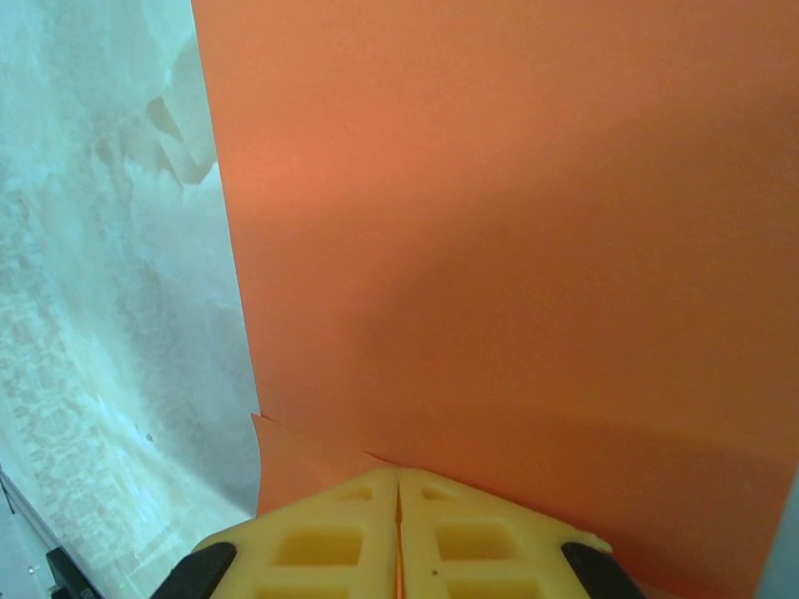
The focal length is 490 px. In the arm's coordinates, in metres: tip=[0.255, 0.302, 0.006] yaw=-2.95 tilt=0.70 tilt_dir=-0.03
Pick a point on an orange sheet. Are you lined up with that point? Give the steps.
Orange sheet: at (514, 217)
Spot straight below the gripper: (403, 489)
Gap right in the image ≈ 0.020 m
Gap up in the image ≈ 0.053 m
Image right, in the arm's axes = (cos(yaw), sin(yaw)) = (cos(-2.95), sin(-2.95)) = (-0.982, -0.190)
Image up, in the arm's axes = (-sin(yaw), cos(yaw)) = (0.190, -0.982)
Move = gap right × image right + gap up × image up = 0.020 × (-0.982, -0.190) + 0.053 × (0.190, -0.982) = (-0.010, -0.056) m
New position = tip + move = (0.255, 0.302) + (-0.010, -0.056) = (0.245, 0.246) m
Distance to move = √((-0.010)² + (-0.056)²) = 0.057 m
Lined up (within 0.02 m)? 0.057 ≥ 0.02, so no
